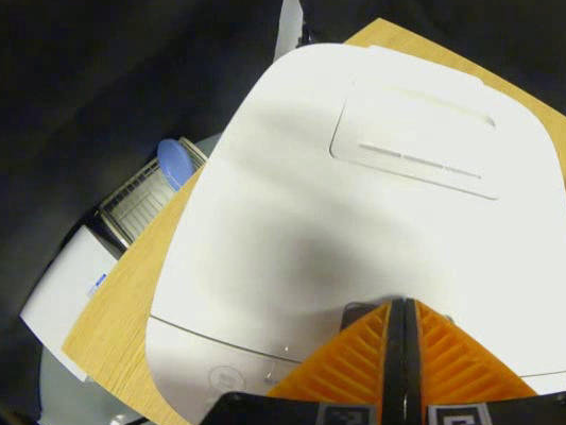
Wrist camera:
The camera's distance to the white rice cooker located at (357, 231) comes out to 193 millimetres.
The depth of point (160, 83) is 651 millimetres.
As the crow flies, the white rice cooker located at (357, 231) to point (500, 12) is 560 millimetres.
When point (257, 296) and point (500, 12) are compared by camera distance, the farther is point (500, 12).
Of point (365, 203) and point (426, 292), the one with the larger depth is point (365, 203).
